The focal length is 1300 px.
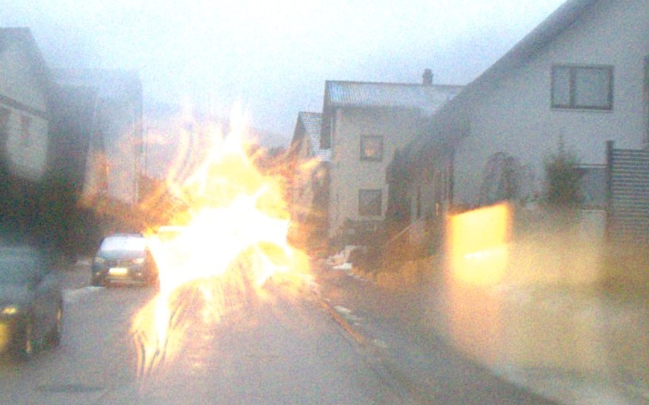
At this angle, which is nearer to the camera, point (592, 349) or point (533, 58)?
point (592, 349)

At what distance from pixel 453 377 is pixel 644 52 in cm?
2708

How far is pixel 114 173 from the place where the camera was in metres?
77.1

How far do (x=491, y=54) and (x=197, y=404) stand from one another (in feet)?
88.8

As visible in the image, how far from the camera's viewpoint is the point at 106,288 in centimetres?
3868

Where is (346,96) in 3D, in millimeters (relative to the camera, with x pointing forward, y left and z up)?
(70520, -1224, 5465)

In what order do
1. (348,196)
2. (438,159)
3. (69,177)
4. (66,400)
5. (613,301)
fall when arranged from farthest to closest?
(348,196) → (69,177) → (438,159) → (613,301) → (66,400)

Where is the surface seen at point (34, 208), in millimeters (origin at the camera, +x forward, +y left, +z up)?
(50890, 11402, -203)

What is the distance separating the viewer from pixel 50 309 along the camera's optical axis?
52.0 ft

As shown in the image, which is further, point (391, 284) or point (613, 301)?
point (391, 284)

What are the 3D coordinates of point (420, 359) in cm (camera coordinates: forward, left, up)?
(1560, -116, -181)

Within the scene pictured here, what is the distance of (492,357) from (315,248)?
176 feet

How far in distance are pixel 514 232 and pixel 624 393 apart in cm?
1237

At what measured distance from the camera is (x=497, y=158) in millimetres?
37875

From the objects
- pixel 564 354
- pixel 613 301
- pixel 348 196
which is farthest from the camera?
pixel 348 196

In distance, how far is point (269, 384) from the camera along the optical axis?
550 inches

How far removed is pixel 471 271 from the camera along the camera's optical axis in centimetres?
2480

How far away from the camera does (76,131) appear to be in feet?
215

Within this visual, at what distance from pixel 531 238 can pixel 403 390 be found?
27.1 feet

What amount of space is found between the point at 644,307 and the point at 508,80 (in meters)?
20.1

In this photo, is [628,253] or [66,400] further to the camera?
[628,253]

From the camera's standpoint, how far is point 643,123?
38.3m

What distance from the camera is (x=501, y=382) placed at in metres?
12.9
